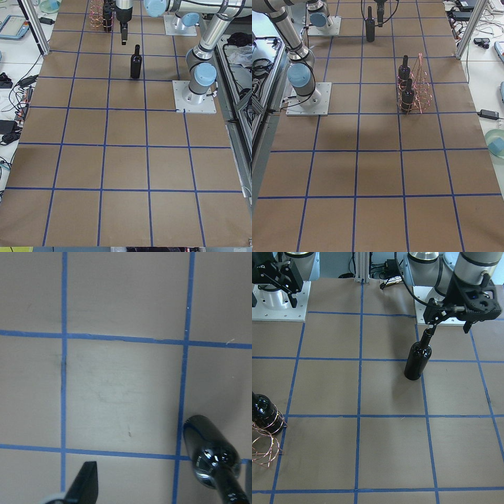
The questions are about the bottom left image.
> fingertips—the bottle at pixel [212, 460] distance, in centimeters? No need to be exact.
20 cm
